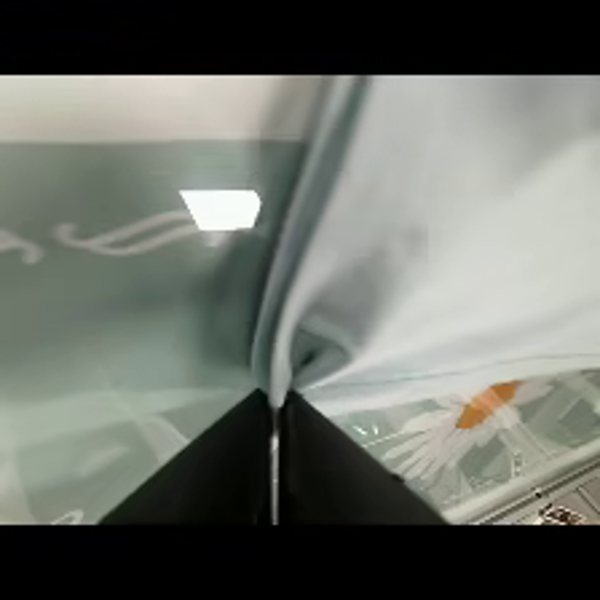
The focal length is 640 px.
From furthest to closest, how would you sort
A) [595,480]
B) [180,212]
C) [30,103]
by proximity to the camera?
1. [595,480]
2. [180,212]
3. [30,103]

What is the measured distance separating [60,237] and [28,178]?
0.01 m

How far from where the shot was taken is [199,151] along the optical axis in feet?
0.35

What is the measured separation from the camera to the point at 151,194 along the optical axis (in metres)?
0.11

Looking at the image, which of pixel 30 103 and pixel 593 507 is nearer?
pixel 30 103

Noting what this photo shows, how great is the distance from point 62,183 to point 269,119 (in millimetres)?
36

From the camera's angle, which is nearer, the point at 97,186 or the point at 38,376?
the point at 97,186

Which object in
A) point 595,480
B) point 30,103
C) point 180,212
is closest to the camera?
point 30,103

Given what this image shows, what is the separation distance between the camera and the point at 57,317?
0.394ft

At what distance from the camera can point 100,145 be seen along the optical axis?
0.10 meters

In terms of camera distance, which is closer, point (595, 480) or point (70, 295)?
point (70, 295)

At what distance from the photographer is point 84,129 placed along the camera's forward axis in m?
0.10

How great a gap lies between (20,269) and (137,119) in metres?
0.03

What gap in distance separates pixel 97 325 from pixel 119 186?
3.3 centimetres

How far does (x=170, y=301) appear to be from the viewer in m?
0.13

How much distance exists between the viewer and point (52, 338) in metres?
0.12

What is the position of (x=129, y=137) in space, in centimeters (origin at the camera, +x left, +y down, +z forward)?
(2.3, -2.7, 10.0)

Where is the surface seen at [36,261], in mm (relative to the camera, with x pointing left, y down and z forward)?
(41, -8, 108)

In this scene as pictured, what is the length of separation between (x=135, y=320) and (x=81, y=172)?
39 millimetres

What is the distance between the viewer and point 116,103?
0.09m

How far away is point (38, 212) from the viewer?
4.00 inches

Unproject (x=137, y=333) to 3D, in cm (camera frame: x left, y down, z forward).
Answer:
(2.9, 0.5, 13.4)

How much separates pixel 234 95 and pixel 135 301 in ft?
0.15
